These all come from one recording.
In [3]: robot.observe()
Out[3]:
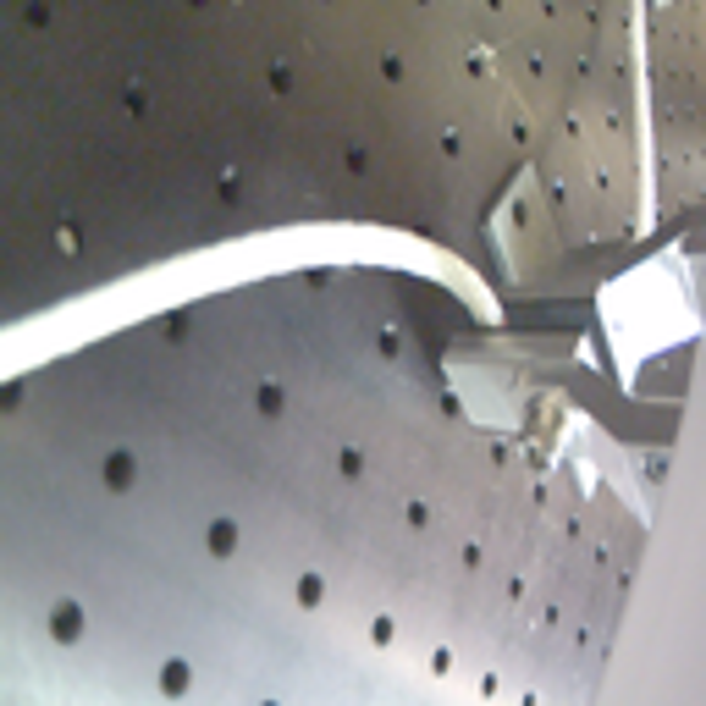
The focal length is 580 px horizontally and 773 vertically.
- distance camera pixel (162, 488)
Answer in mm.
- ~109 millimetres
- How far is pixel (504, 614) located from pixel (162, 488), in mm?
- ~112 millimetres
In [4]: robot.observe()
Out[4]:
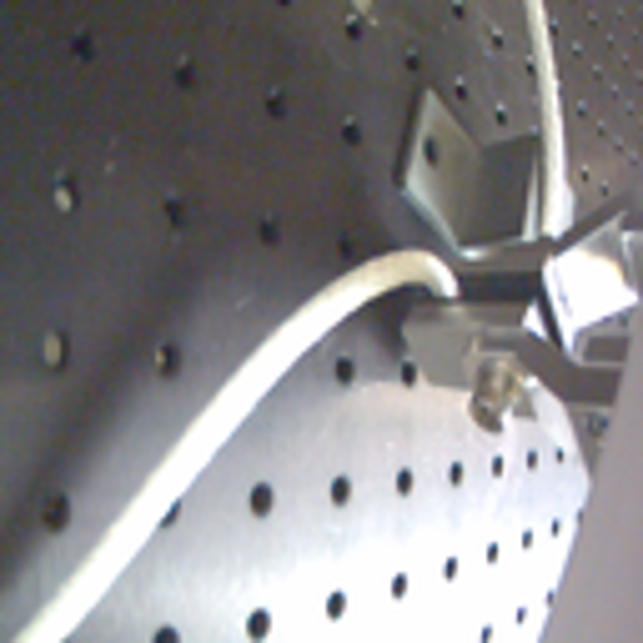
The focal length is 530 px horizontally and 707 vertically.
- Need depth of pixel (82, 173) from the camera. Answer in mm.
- ~102 millimetres
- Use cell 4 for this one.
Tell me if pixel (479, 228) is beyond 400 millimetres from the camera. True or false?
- false
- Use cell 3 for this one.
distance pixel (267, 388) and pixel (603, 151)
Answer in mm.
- ~162 millimetres
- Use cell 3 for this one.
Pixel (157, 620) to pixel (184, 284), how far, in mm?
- ~51 millimetres
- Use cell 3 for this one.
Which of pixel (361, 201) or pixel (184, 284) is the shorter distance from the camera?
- pixel (184, 284)
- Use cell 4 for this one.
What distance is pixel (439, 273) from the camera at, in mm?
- ~132 millimetres
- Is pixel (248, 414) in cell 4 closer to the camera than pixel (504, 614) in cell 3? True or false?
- true
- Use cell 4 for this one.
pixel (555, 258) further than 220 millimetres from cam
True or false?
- false
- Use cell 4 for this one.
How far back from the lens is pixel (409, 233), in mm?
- ~157 millimetres
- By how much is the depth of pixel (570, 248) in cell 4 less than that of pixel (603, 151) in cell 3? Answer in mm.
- 97 millimetres
